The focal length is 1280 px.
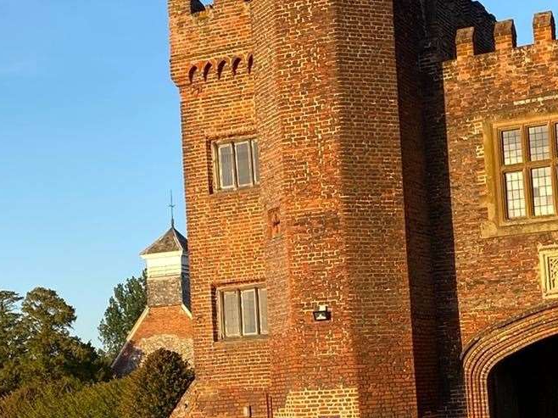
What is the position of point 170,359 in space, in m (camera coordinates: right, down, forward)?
(-2.22, 3.09, 26.05)

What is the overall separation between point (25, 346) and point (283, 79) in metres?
36.2

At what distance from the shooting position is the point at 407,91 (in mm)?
21302

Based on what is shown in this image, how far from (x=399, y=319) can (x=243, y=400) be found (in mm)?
3673

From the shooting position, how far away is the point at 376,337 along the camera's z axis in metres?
20.1

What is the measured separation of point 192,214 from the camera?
23.8 m

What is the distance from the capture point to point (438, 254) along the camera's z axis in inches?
842

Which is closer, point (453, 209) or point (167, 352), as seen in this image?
point (453, 209)

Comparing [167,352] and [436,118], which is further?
[167,352]

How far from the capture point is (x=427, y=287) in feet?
69.3

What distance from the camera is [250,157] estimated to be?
918 inches

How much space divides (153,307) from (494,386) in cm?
3887

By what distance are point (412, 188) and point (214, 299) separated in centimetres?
449

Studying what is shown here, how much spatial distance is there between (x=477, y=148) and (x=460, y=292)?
7.85ft

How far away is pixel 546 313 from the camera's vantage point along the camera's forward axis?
20486mm

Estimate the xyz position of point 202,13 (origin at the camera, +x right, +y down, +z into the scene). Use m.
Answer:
(-1.42, -3.59, 23.74)

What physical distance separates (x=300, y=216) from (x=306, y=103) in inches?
71.1

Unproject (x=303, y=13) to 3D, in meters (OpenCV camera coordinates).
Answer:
(0.38, -3.15, 20.83)

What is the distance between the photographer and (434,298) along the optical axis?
2126cm

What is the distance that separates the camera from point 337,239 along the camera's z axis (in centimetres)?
2017

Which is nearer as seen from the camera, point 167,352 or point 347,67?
point 347,67
